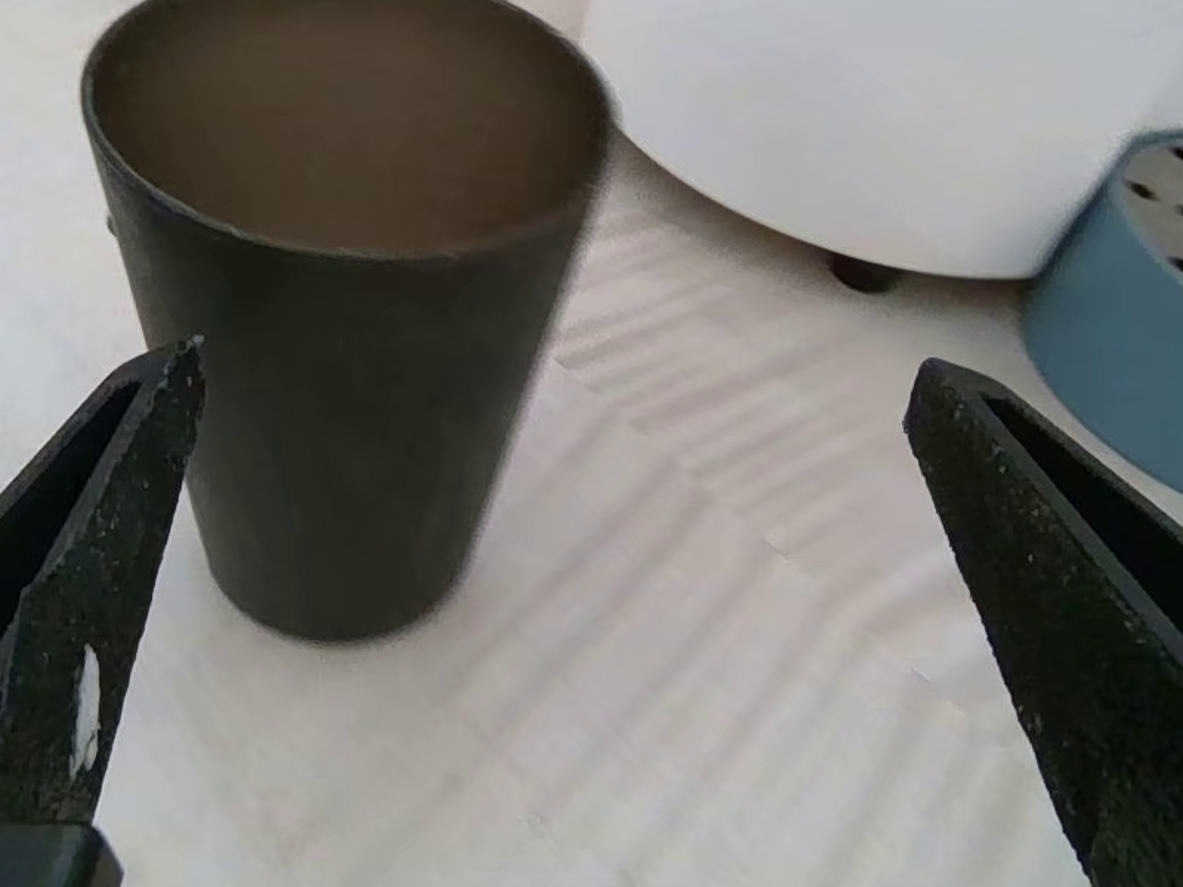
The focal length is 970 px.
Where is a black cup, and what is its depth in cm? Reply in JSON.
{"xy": [354, 121], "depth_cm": 18.6}
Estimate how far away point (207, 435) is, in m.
0.168
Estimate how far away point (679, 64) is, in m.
0.311
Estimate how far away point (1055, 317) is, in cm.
30.1
